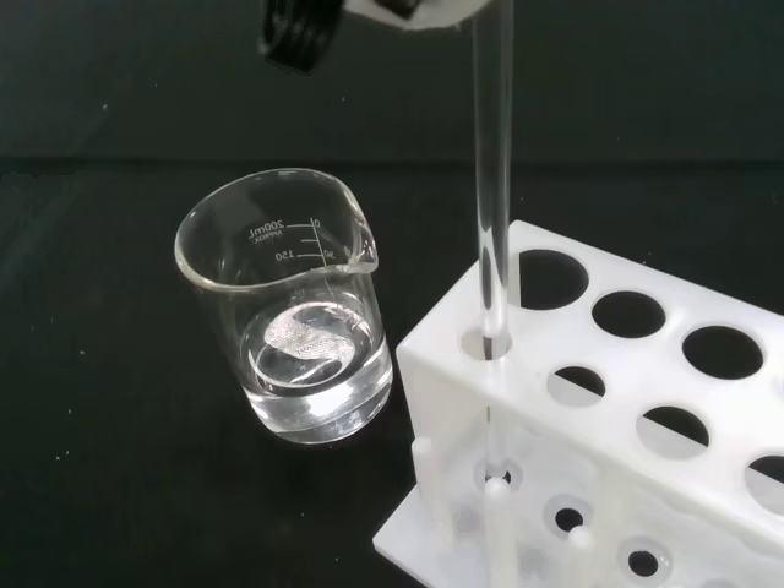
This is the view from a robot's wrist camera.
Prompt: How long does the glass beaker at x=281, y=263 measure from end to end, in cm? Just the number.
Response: 11.4

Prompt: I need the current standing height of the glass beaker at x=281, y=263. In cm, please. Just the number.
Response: 9.9

